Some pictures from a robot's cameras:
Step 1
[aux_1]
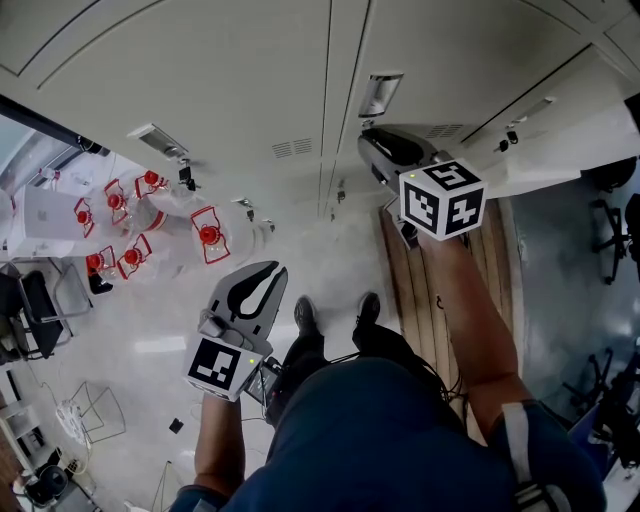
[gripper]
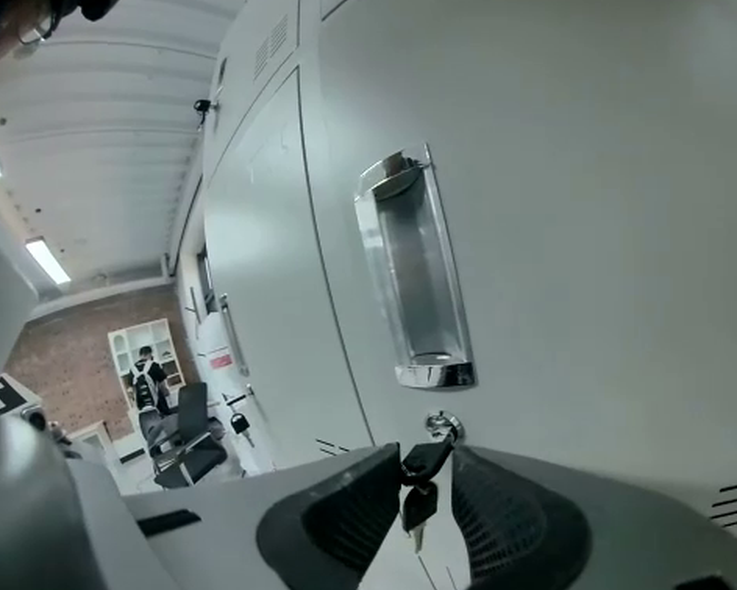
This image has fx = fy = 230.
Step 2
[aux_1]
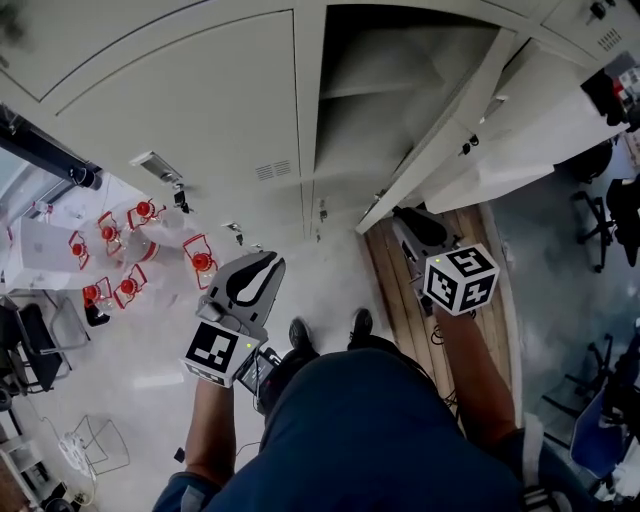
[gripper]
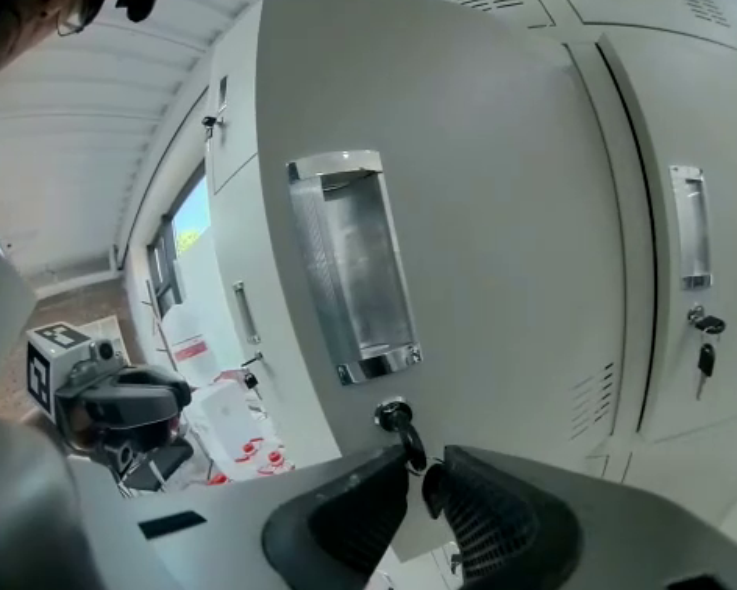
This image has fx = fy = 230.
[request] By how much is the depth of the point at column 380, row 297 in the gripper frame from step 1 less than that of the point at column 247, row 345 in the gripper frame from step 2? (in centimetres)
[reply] 30.5 centimetres
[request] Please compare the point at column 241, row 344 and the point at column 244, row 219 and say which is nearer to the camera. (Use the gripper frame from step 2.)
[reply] The point at column 244, row 219
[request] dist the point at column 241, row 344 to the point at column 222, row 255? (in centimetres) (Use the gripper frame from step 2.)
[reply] 16.9 centimetres
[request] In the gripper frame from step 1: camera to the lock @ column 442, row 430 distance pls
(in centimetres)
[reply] 10.6 centimetres
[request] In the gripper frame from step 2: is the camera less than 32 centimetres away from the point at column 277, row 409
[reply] No
